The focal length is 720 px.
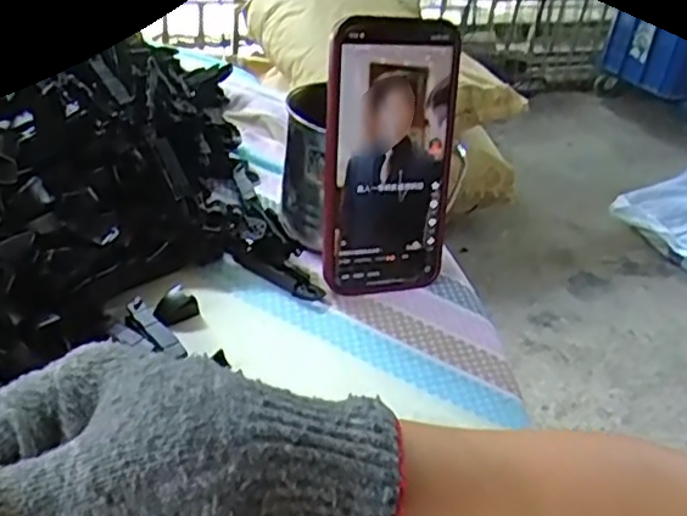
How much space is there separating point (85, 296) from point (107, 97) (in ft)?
0.497

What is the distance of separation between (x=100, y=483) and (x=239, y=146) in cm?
42.7

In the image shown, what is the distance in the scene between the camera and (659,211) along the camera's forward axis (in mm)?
2144

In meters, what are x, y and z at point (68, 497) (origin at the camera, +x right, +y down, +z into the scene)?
(-0.069, 0.060, 0.179)

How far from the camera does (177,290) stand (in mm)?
412

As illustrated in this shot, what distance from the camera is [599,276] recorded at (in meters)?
1.950

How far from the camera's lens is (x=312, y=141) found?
45.0 centimetres

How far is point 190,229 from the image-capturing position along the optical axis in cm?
43.6

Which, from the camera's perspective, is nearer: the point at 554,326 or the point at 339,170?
the point at 339,170

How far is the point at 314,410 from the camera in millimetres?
217

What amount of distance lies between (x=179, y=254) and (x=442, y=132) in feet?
0.571

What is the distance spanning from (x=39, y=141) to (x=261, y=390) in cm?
25.8

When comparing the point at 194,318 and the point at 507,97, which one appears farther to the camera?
the point at 507,97

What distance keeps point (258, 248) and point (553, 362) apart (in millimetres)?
1372

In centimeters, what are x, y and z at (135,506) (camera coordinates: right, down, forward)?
(-5.3, 6.3, 18.1)

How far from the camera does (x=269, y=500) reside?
19.8 centimetres

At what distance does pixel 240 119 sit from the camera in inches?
24.77

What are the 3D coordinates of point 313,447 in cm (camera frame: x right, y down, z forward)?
(-0.9, 5.5, 20.7)

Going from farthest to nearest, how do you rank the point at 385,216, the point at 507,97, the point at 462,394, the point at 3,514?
the point at 507,97
the point at 385,216
the point at 462,394
the point at 3,514

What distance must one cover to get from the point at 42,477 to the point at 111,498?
0.018m

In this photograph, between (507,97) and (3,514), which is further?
(507,97)

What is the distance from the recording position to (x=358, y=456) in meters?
0.213

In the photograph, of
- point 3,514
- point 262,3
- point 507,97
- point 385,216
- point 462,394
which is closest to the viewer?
point 3,514
